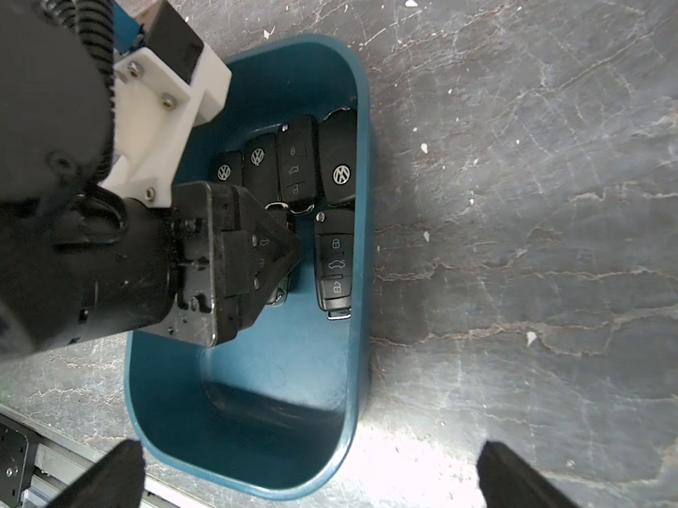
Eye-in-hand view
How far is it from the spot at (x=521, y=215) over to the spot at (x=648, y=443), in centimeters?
12 cm
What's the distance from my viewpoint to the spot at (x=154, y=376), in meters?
0.23 m
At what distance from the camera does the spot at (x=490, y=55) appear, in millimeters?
232 mm
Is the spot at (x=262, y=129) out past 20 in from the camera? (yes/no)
no
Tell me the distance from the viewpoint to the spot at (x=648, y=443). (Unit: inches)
7 in
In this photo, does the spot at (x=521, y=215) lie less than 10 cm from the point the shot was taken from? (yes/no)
no
